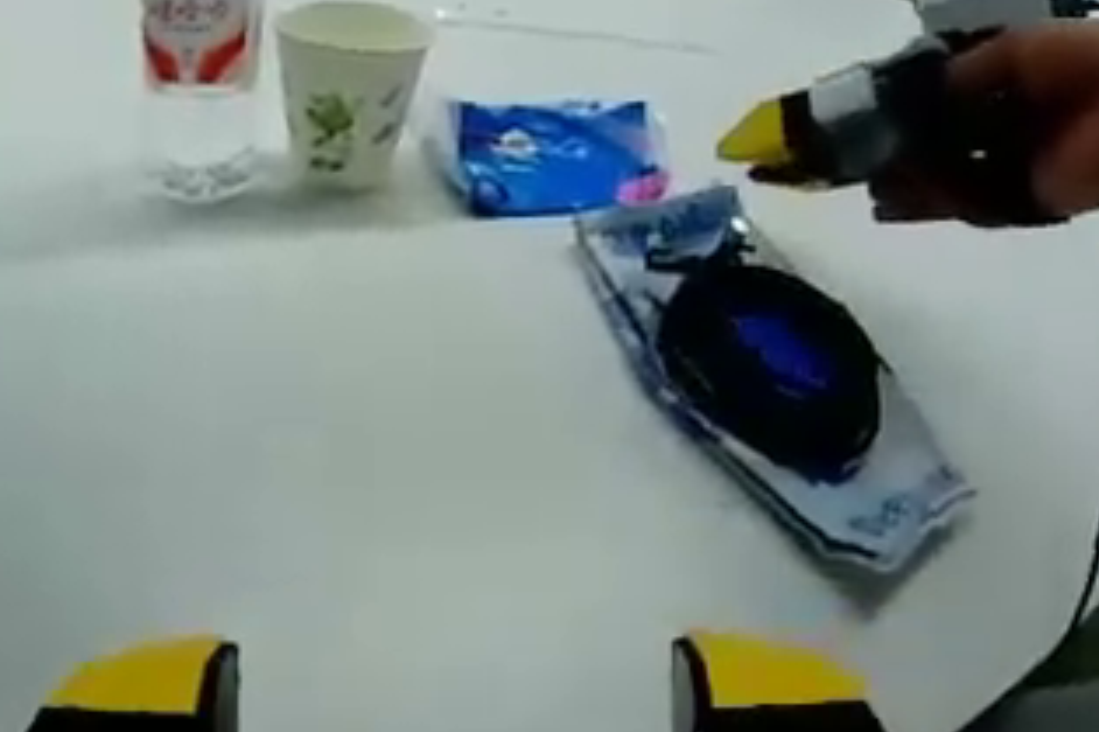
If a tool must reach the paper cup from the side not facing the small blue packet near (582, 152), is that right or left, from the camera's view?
left
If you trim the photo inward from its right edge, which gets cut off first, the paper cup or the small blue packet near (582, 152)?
the small blue packet
